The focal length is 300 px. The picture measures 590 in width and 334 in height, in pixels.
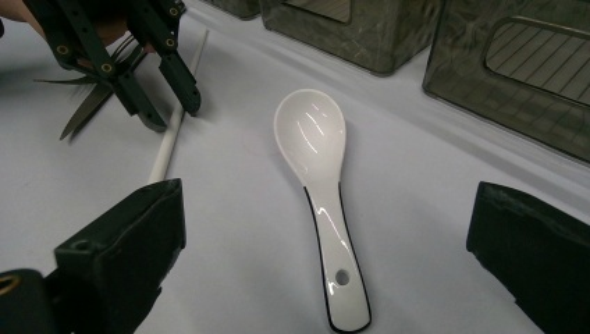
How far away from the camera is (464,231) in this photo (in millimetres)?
142

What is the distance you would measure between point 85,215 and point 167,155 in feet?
0.191

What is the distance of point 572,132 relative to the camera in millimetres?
157

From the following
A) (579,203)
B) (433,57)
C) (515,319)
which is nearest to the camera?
(515,319)

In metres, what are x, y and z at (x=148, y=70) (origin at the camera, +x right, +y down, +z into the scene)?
(-0.134, -0.088, 0.276)

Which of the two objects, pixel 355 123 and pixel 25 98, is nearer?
pixel 355 123

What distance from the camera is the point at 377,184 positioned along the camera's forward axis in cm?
16.6

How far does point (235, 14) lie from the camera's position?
0.321 metres

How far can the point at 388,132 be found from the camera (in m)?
0.189

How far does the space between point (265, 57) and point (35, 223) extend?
0.659 ft

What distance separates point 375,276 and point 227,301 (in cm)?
6.7

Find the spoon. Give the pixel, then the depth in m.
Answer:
(312, 131), 0.185 m

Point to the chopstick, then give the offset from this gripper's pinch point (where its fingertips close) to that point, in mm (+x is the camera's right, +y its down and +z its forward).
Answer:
(166, 146), offset (-96, -20, 93)

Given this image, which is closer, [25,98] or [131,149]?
[131,149]

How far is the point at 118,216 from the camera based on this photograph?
65mm

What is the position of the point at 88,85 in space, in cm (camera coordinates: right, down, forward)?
(-18.6, -7.3, 27.0)

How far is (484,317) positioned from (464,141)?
0.098 metres

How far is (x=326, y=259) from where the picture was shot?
13.8cm

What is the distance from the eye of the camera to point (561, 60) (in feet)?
0.691
